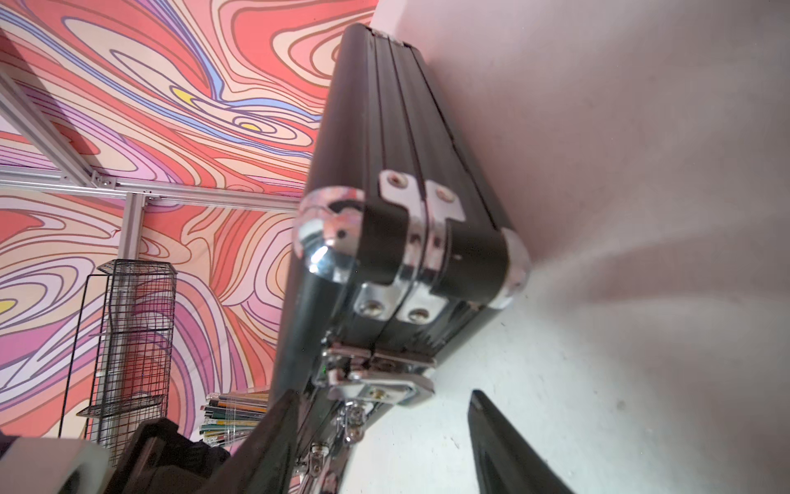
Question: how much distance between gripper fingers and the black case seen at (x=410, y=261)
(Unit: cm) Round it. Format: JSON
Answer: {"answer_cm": 5}

